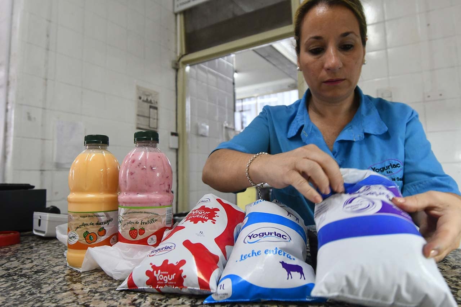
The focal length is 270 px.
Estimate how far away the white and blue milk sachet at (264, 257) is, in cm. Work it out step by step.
Opposite edges: (204, 300), (325, 300)
Real size: about 17.3 cm
Apparent size = 325 - 204 = 121 px
Distance from the camera = focal length * real size / apparent size = 270 * 17.3 / 121 = 38.6 cm
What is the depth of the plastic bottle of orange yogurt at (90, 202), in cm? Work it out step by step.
Opposite edges: (85, 135), (82, 263)
Real size: about 27.6 cm
Apparent size = sqrt((85 - 82)^2 + (263 - 135)^2) = 128 px
Distance from the camera = focal length * real size / apparent size = 270 * 27.6 / 128 = 58.2 cm
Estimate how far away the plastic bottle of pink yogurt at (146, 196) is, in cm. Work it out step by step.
Opposite edges: (146, 130), (146, 245)
Real size: about 24.2 cm
Apparent size = 245 - 130 = 115 px
Distance from the camera = focal length * real size / apparent size = 270 * 24.2 / 115 = 56.8 cm
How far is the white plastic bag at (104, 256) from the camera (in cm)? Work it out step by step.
Opposite edges: (56, 227), (150, 253)
Real size: about 18.9 cm
Apparent size = sqrt((150 - 56)^2 + (253 - 227)^2) = 98 px
Distance from the camera = focal length * real size / apparent size = 270 * 18.9 / 98 = 52.1 cm
